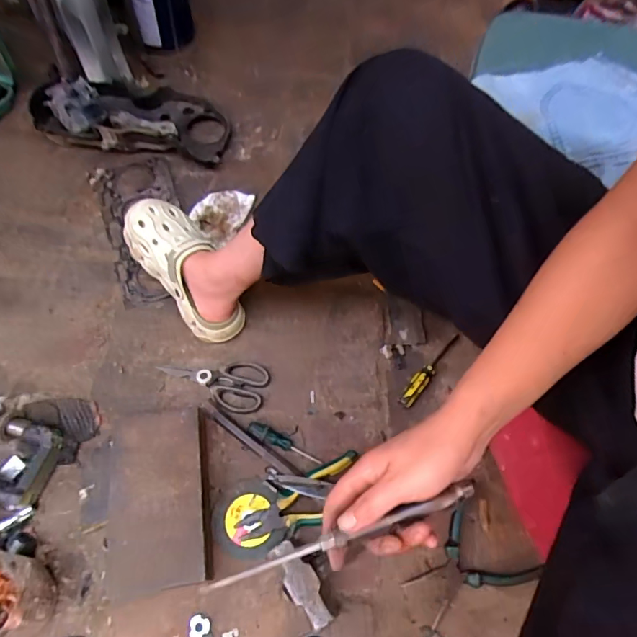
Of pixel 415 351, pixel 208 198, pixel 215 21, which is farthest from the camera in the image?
pixel 215 21

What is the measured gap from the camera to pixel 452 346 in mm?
784

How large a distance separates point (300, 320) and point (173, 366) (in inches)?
8.57

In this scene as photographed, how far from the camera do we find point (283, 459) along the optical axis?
69.6 cm

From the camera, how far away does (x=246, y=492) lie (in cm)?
67.6

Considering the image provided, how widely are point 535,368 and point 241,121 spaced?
86.5cm

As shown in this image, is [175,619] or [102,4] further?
[102,4]

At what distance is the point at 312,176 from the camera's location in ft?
1.662

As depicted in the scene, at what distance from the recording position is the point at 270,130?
0.980m

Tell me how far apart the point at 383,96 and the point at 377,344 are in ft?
1.398

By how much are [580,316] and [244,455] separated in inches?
19.65

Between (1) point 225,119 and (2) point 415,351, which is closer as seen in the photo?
(2) point 415,351

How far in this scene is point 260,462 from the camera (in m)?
0.691

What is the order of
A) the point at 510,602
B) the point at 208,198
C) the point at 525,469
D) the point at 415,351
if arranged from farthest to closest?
1. the point at 208,198
2. the point at 415,351
3. the point at 510,602
4. the point at 525,469

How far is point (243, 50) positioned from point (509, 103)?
0.820 metres

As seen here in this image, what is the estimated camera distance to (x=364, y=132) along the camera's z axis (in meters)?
0.470

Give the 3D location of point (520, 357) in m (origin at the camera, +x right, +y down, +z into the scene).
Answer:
(0.151, 0.029, 0.358)

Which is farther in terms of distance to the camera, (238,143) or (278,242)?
(238,143)

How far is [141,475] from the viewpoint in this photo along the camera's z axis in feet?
2.073

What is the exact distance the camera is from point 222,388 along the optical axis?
73.9 cm

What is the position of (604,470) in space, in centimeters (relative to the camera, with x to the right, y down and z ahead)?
(26.0, 13.9, 43.5)

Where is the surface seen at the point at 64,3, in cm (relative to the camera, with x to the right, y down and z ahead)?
(-53.0, -65.8, 99.9)

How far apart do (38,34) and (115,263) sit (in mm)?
674
